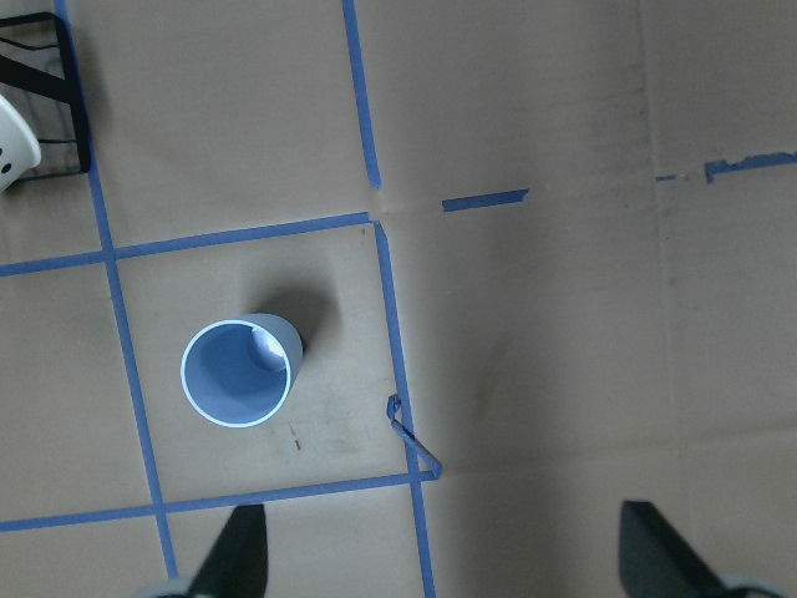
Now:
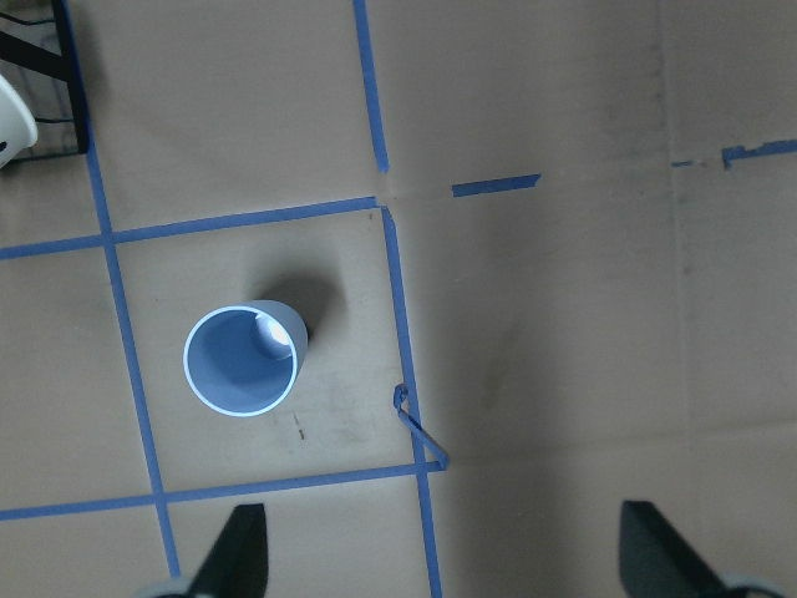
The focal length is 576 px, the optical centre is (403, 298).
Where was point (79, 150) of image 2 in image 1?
[81, 169]
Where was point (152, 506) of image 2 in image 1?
[152, 516]
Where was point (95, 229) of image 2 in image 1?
[96, 246]
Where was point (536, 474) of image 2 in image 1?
[528, 482]
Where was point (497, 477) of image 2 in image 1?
[490, 486]
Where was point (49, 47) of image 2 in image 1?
[52, 71]
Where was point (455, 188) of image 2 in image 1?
[445, 203]
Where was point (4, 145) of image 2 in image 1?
[8, 166]
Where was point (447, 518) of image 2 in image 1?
[441, 527]
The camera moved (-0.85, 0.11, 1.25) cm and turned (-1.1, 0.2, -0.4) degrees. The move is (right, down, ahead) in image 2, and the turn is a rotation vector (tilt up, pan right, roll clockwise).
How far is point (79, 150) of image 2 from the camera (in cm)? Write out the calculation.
Same point in image 1: (81, 169)
Lens distortion: small
With the camera's turn undone = (81, 169) rotated by (1.1, -0.2, 0.4) degrees = (78, 155)
Parallax in y = 155 − 150 = 5 px, too small to triangulate
Estimated depth ≈ 47.7 cm
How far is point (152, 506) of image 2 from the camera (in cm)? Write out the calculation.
Same point in image 1: (152, 516)
Lens distortion: small
With the camera's turn undone = (152, 516) rotated by (1.1, -0.2, 0.4) degrees = (150, 502)
Parallax in y = 502 − 506 = -4 px, too small to triangulate
Estimated depth ≈ 52.7 cm
